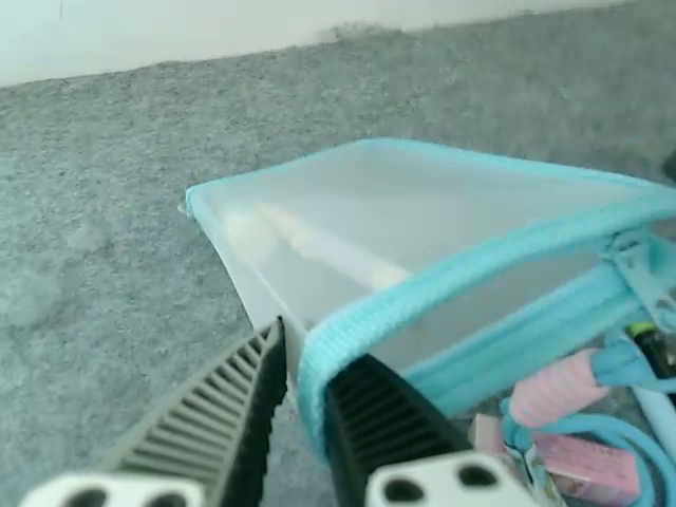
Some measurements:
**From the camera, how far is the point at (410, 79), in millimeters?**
375 mm.

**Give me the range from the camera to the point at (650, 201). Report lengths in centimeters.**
12.0 cm.

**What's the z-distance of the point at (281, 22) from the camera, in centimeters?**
39.9 cm.

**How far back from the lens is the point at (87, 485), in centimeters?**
7.2 cm.

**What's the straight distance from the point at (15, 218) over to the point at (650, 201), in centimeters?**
33.7 cm.

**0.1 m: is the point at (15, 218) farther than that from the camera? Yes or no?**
Yes.

